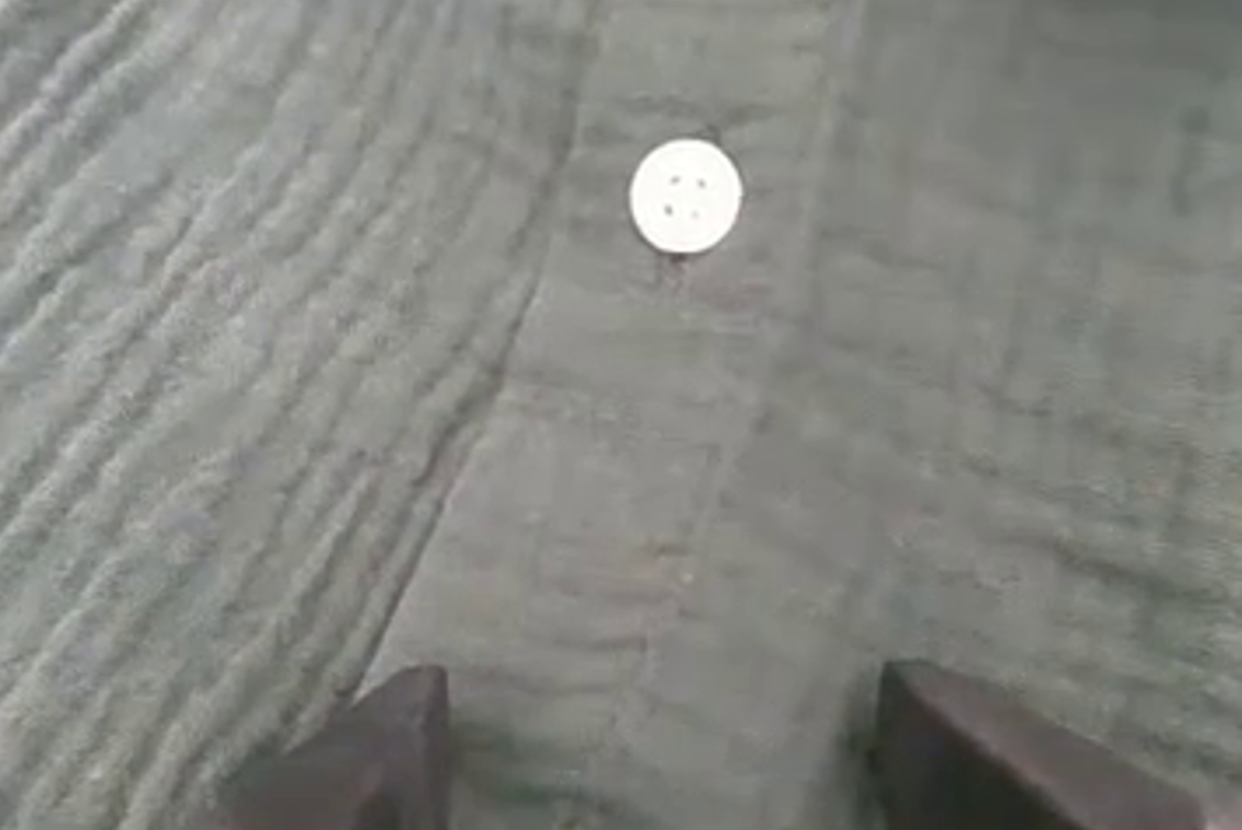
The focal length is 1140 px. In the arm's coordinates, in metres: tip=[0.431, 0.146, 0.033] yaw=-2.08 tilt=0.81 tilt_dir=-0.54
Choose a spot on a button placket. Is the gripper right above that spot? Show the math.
Button placket: pixel (659, 723)
Going straight down, the gripper lands at: (663, 742)
Offset right in the picture: about -0.001 m
Offset up in the picture: about 0.000 m
Picture right, in the arm's axes = (cos(yaw), sin(yaw)) = (cos(-2.08), sin(-2.08)) = (-0.487, -0.873)
Picture up, in the arm's axes = (-sin(yaw), cos(yaw)) = (0.873, -0.487)
Move = offset right * picture right + offset up * picture up = -0.001 * (-0.487, -0.873) + 0.000 * (0.873, -0.487) = (0.000, 0.001) m
New position = tip + move = (0.431, 0.146) + (0.000, 0.001) = (0.431, 0.147) m
Distance to move = sqrt(0.000^2 + 0.001^2) = 0.001 m
Lined up (within 0.02 m)? 0.001 < 0.02, so yes
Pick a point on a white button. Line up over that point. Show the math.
White button: pixel (683, 190)
Going straight down, the gripper lands at: (663, 742)
Offset right in the picture: about 0.002 m
Offset up in the picture: about 0.054 m
Picture right, in the arm's axes = (cos(yaw), sin(yaw)) = (cos(-2.08), sin(-2.08)) = (-0.487, -0.873)
Picture up, in the arm's axes = (-sin(yaw), cos(yaw)) = (0.873, -0.487)
Move = offset right * picture right + offset up * picture up = 0.002 * (-0.487, -0.873) + 0.054 * (0.873, -0.487) = (0.046, -0.028) m
New position = tip + move = (0.431, 0.146) + (0.046, -0.028) = (0.477, 0.118) m
Distance to move = sqrt(0.046^2 + (-0.028)^2) = 0.054 m
Already lined up (within 0.02 m)? 0.054 >= 0.02, so no
